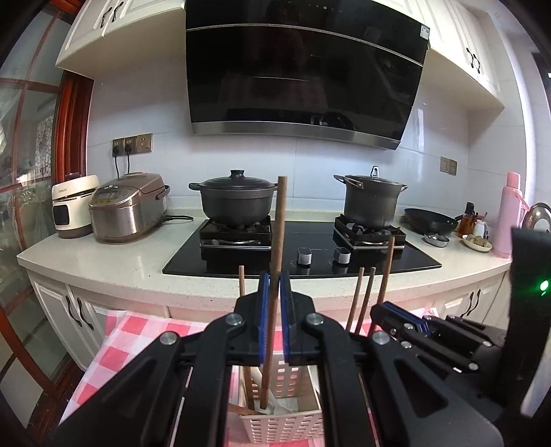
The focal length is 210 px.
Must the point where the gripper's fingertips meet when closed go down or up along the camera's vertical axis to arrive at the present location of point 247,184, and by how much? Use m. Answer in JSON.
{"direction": "up", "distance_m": 0.154}

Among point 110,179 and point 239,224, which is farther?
point 110,179

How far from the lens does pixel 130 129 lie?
79.5 cm

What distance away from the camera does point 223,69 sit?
1.888 ft

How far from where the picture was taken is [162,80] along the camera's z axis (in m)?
0.735

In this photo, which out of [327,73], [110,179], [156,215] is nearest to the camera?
[327,73]

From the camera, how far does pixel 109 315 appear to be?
398 mm

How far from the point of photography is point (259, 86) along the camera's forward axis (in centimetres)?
63.7

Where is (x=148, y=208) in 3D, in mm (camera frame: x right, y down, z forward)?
(-445, -63, 657)

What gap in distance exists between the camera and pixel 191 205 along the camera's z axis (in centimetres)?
93.5

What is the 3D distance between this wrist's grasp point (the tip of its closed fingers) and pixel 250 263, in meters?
0.406

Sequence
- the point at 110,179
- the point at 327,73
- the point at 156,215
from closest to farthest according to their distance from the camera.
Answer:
the point at 327,73
the point at 156,215
the point at 110,179

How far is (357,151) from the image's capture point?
90.6cm

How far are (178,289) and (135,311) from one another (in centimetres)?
16.9

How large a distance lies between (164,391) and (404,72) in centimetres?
98.1

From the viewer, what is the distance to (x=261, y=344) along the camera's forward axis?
72 millimetres

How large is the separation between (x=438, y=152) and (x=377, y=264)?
3.090 ft

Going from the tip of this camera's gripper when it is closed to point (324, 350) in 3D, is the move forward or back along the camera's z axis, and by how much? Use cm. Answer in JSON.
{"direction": "back", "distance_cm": 6.6}

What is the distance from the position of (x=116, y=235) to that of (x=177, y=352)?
0.703 metres

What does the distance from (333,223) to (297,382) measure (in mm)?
736

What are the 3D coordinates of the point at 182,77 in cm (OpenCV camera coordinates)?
(-43.0, -69.4, 74.3)

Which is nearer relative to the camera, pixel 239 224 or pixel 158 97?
pixel 239 224

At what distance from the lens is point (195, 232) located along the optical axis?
702 mm

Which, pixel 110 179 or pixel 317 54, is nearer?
pixel 317 54

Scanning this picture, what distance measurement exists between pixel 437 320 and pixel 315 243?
1.772 feet

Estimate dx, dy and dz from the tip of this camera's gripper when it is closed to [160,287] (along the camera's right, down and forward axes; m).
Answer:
(-0.244, 0.096, 0.264)

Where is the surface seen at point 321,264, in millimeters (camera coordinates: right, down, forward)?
(120, 99, 530)
